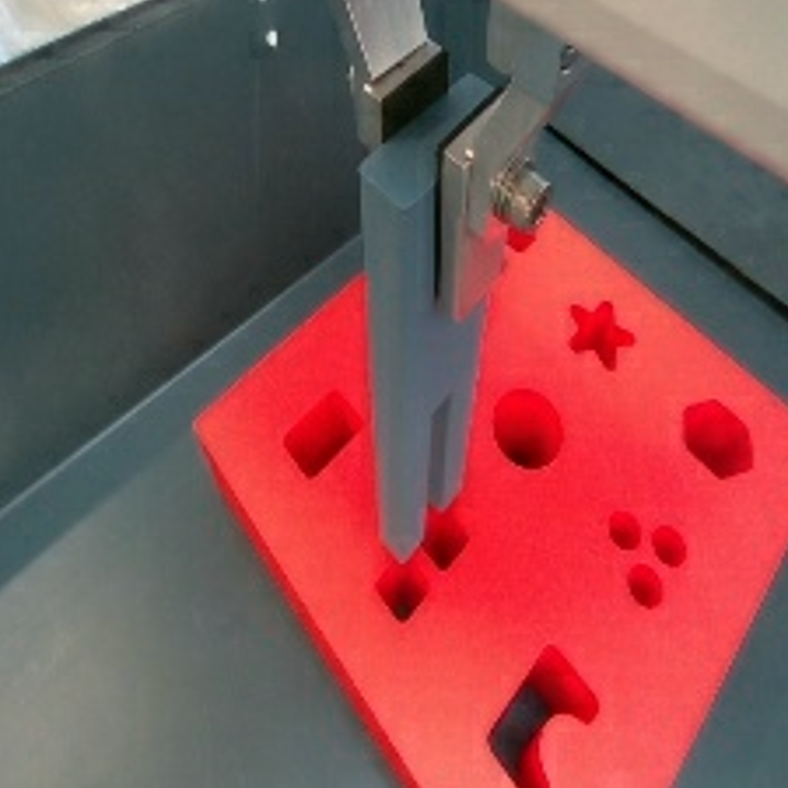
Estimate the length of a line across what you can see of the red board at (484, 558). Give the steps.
True size ≈ 22.8 cm
Endpoints: (351, 692), (703, 340)
Apparent size = sqrt((703 - 351)^2 + (692 - 340)^2) = 498 px
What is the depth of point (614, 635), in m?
0.23
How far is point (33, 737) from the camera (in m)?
0.25
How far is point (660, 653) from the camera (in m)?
0.22
